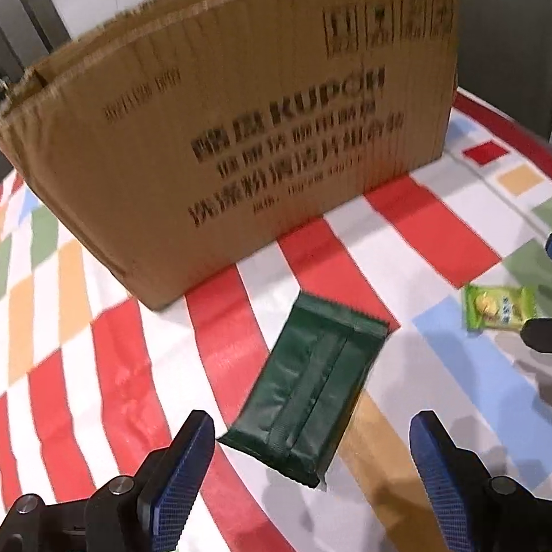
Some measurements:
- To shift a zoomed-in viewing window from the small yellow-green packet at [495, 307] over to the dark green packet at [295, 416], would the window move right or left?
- left
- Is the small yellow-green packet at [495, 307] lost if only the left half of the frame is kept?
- yes
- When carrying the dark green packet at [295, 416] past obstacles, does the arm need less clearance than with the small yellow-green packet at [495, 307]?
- no
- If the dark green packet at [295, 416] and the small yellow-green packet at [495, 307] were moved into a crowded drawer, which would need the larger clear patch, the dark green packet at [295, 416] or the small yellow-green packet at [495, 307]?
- the dark green packet
